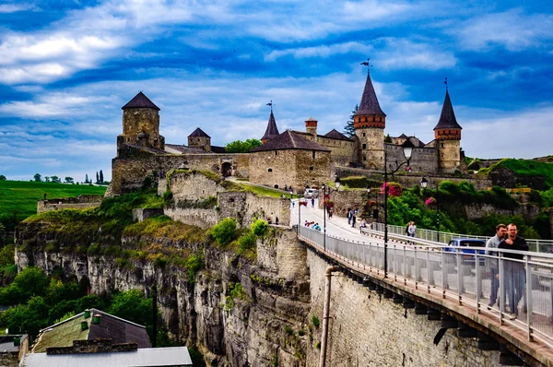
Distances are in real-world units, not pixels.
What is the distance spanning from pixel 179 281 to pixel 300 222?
1713 centimetres

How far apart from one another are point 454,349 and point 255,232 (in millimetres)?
28123

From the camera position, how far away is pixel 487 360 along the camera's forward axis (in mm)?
13086

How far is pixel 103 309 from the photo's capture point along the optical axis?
62.7 m

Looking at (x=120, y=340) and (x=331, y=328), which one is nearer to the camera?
(x=331, y=328)

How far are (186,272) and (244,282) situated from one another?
12722mm

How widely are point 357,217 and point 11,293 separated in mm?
38786

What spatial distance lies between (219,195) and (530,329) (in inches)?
1772

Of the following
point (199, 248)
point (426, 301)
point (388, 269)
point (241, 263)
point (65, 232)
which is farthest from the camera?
point (65, 232)

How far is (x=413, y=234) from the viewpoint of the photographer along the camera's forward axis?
34.0 m

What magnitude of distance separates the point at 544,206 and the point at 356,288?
4853 cm

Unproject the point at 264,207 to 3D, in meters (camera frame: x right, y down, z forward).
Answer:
(-0.76, 1.56, 46.84)

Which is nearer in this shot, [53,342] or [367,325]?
[367,325]

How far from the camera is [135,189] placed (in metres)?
76.6

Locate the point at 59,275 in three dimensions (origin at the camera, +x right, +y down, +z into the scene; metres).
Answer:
(-22.51, 9.51, 73.19)

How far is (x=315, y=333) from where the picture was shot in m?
32.2

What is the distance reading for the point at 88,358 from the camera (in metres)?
35.7

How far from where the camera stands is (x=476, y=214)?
65062 mm

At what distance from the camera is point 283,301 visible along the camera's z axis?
123ft

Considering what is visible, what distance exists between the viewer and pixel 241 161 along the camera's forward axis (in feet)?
240

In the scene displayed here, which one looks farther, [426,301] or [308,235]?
[308,235]

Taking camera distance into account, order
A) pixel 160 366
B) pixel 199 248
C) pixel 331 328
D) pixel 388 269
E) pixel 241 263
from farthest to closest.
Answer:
pixel 199 248 > pixel 241 263 > pixel 160 366 > pixel 331 328 > pixel 388 269

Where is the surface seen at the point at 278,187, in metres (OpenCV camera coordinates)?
(0.20, 0.37, 62.47)
